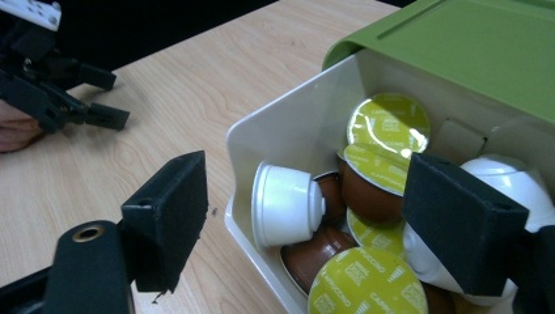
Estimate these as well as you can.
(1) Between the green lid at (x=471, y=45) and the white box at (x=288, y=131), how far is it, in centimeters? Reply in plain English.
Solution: The straight-line distance between the white box at (x=288, y=131) and the green lid at (x=471, y=45) is 11.2 centimeters.
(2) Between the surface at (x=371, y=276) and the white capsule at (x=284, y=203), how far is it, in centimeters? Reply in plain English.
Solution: The straight-line distance between the white capsule at (x=284, y=203) and the surface at (x=371, y=276) is 5.5 centimeters.
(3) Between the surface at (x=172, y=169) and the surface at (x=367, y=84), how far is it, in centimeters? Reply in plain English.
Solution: The straight-line distance between the surface at (x=367, y=84) and the surface at (x=172, y=169) is 15.6 centimeters.
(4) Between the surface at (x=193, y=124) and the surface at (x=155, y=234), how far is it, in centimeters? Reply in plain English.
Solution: The straight-line distance between the surface at (x=155, y=234) and the surface at (x=193, y=124) is 27.0 centimeters.
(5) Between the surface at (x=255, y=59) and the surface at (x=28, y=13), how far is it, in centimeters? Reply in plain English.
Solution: The straight-line distance between the surface at (x=28, y=13) and the surface at (x=255, y=59) is 24.4 centimeters.
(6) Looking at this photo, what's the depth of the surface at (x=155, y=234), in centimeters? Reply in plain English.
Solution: In this image, the depth of the surface at (x=155, y=234) is roughly 6.5 centimeters.
